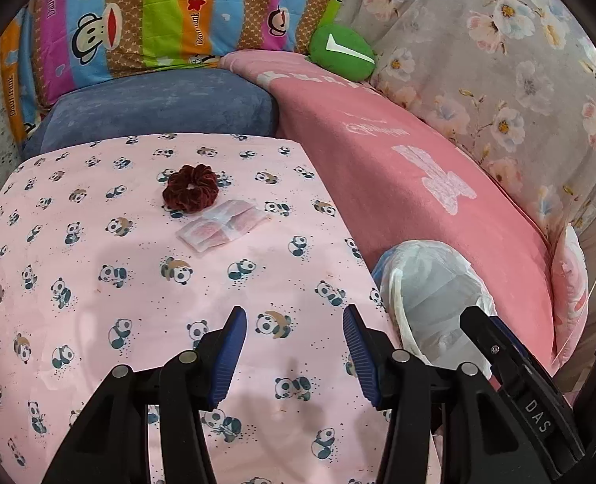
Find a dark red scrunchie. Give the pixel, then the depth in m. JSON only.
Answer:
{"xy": [190, 187], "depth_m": 0.285}

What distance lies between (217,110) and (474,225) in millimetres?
719

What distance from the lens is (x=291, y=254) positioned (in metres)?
0.292

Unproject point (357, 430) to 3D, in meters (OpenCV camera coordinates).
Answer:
(0.060, 0.185, 0.180)

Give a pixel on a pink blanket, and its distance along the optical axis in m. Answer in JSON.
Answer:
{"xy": [411, 180], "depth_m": 0.441}

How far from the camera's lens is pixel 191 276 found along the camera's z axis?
0.771 feet

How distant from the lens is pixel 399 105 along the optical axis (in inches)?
39.60

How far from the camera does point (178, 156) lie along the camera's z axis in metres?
0.344

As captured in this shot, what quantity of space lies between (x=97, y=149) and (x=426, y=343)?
0.763m

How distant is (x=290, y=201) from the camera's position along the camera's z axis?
1.154ft

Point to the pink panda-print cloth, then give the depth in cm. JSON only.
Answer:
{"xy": [96, 298], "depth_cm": 17.9}

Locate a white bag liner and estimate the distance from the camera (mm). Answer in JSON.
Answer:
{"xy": [430, 298], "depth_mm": 435}

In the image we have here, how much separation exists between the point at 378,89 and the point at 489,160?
0.658 m

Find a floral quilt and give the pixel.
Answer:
[509, 78]

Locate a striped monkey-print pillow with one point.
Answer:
(135, 31)

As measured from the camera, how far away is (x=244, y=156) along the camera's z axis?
39.0 centimetres

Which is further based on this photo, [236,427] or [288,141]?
[288,141]

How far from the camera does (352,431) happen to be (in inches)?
7.04

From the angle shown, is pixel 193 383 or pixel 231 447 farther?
pixel 231 447

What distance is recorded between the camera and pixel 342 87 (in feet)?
2.552

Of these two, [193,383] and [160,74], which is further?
[160,74]

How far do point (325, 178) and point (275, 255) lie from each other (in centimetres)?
37.5

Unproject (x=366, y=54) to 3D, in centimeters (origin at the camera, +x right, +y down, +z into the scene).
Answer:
(35.7, -96.2, 93.1)
